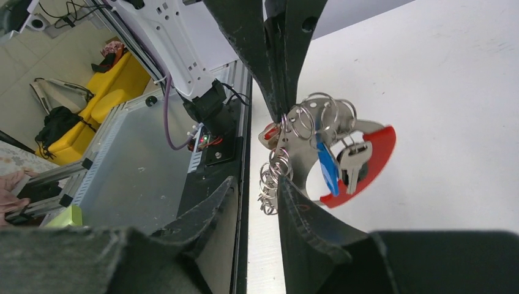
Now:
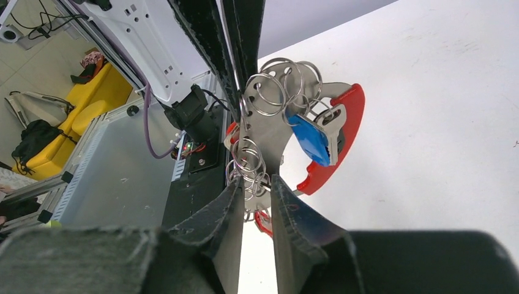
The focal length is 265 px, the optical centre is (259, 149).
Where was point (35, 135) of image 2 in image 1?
[57, 121]
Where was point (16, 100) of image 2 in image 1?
[40, 87]
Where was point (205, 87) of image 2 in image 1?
[223, 81]
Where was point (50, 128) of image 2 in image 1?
[71, 115]
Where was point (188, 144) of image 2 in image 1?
[205, 136]
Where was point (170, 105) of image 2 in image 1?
[190, 100]
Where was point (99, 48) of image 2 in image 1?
[121, 38]
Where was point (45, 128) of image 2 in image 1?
[66, 114]
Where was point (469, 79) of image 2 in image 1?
[502, 81]
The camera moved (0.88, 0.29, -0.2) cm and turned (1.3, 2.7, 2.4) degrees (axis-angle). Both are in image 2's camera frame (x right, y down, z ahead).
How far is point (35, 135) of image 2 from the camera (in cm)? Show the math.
Match in image 1: (57, 121)
Lens distortion: small
Without the rotation = (57, 121) rotated by (-1.3, -2.7, -2.4) degrees = (36, 135)
Disparity in x = 36 - 35 = 1 px, too small to triangulate
Estimated depth: about 211.7 cm
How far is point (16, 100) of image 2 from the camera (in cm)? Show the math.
Match in image 1: (40, 87)
Lens distortion: small
Without the rotation = (40, 87) rotated by (-1.3, -2.7, -2.4) degrees = (17, 101)
Disparity in x = 17 - 16 = 1 px, too small to triangulate
Estimated depth: about 224.0 cm
